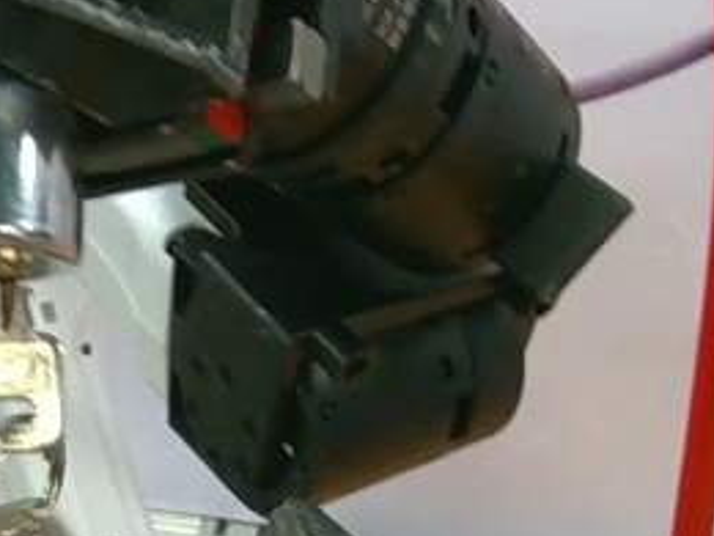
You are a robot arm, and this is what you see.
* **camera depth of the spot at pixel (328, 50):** 16 cm
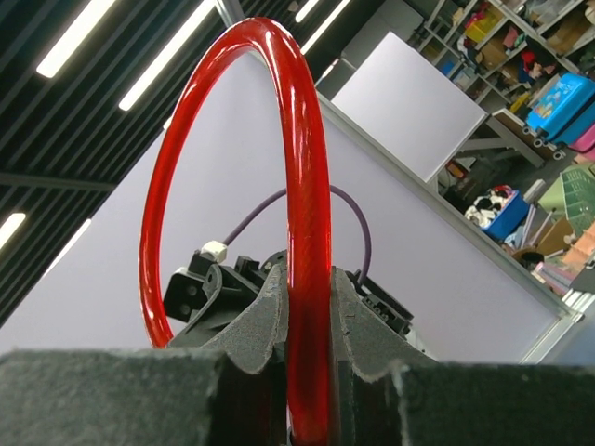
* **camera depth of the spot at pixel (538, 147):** 363 cm
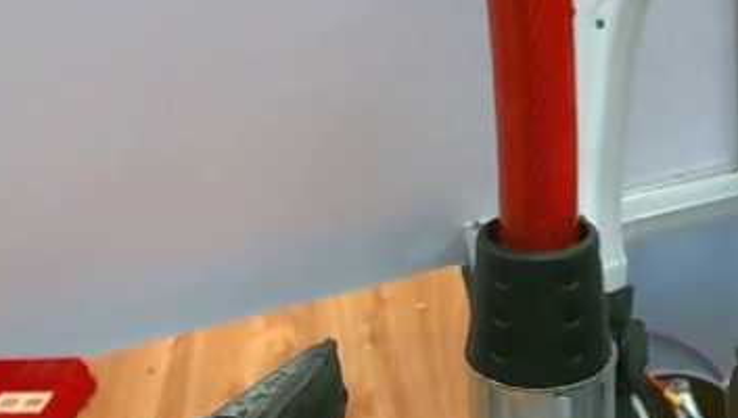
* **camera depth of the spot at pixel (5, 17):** 75 cm
